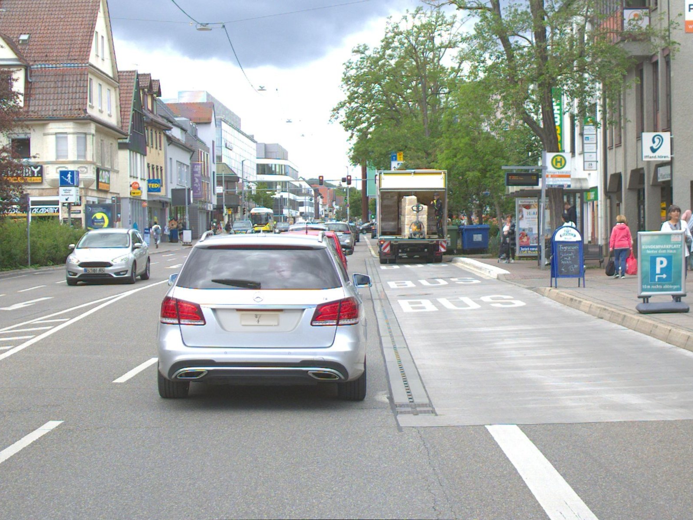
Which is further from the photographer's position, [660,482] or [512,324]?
[512,324]

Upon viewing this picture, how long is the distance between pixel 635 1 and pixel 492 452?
33815mm

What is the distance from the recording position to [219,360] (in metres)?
11.8

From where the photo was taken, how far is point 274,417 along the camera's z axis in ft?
39.3

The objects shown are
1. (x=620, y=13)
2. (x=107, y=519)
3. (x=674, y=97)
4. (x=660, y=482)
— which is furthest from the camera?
(x=620, y=13)

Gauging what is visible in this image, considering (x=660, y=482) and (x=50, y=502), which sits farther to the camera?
(x=660, y=482)

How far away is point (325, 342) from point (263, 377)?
57cm

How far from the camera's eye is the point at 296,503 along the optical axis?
8.22 m

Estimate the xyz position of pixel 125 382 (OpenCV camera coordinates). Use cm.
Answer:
(-218, 120, 1461)

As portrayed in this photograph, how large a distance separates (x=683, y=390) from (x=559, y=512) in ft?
19.2

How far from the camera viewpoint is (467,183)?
67368mm

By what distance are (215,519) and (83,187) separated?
61.2 meters

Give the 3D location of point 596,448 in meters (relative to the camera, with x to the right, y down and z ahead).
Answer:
(1.74, 1.30, 10.37)

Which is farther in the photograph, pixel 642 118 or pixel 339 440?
pixel 642 118

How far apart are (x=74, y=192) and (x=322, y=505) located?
61.0m

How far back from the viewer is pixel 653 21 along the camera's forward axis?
1817 inches

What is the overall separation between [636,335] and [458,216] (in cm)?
4054

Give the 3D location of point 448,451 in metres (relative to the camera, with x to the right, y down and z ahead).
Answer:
(0.70, 1.31, 10.23)

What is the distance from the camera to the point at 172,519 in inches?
307

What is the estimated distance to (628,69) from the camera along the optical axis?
134ft

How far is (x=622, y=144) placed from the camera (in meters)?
54.2

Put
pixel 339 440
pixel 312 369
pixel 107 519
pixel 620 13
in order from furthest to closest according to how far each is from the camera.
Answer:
pixel 620 13, pixel 312 369, pixel 339 440, pixel 107 519

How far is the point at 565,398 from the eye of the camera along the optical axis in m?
13.4
